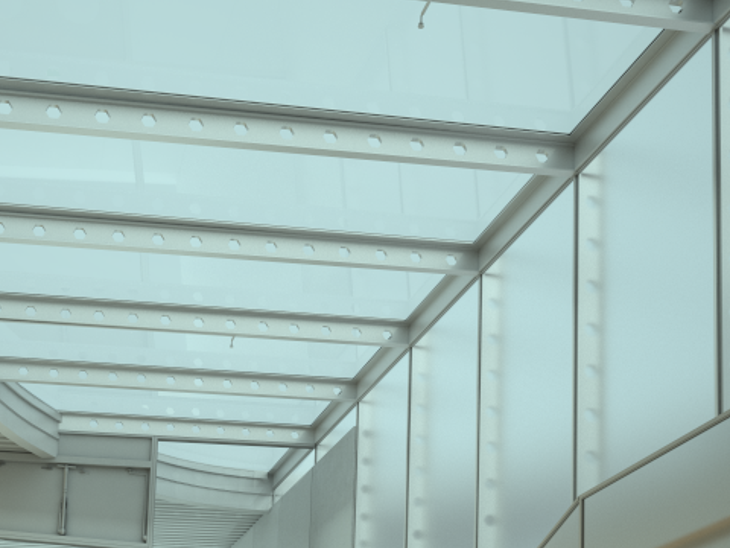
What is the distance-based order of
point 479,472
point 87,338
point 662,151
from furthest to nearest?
point 87,338, point 479,472, point 662,151

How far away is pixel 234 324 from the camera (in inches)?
482

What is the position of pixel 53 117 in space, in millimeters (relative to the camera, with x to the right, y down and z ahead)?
(-2036, -981, 9010)

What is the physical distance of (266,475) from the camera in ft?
50.2

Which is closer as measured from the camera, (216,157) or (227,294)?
(216,157)

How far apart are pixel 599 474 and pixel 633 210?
1623mm

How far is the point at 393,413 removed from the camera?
12868mm

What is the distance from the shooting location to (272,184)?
10.1 meters

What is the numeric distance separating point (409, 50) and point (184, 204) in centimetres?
244

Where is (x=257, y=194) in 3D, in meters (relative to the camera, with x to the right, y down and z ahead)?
(-0.80, -0.56, 10.17)

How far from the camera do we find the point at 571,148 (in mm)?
9735

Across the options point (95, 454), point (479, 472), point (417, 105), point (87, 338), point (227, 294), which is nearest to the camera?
point (417, 105)

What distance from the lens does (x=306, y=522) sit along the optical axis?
15.2 metres

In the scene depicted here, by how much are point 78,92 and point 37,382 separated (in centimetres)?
519

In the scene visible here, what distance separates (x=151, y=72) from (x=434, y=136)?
1.99 m

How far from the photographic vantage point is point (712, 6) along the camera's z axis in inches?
324

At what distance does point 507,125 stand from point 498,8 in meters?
1.70

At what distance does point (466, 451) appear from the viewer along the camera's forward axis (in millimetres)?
10767

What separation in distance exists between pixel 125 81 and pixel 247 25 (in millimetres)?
942

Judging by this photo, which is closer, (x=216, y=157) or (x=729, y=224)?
(x=729, y=224)

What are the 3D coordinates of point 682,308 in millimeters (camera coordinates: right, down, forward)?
(1804, 220, 7854)

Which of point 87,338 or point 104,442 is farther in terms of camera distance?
point 104,442

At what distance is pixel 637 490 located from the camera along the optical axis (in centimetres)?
459
